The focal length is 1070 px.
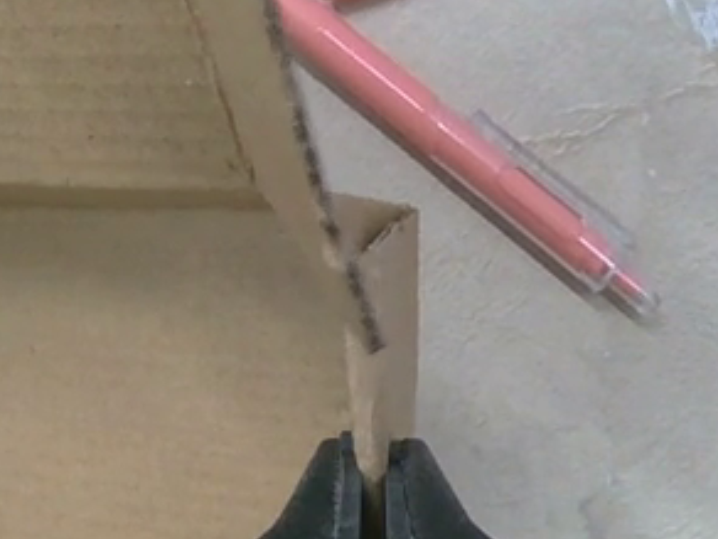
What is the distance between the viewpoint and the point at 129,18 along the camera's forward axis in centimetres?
12.6

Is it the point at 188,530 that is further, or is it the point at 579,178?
the point at 579,178

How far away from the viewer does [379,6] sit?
0.803 ft

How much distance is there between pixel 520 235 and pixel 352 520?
135 millimetres

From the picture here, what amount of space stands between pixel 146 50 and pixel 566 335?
0.134m

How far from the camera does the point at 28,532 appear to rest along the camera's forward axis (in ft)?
0.645

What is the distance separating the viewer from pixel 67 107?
0.442 ft

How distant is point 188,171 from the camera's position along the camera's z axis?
0.138 metres

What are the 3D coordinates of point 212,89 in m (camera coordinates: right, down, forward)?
(-0.018, -0.022, 0.130)

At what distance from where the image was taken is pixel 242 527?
18.7 centimetres

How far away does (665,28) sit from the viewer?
23.3 centimetres

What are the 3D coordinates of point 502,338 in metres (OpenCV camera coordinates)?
(0.032, 0.015, 0.236)

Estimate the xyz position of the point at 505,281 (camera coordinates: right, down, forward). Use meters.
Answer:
(0.033, 0.003, 0.237)

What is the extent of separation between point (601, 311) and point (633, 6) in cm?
6.8

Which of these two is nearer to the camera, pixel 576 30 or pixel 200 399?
pixel 200 399

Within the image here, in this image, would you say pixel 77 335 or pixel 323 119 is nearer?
pixel 77 335

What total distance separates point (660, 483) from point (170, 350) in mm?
111

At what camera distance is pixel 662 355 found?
9.04 inches

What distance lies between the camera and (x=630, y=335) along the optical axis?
0.758 feet

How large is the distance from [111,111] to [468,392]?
125 mm
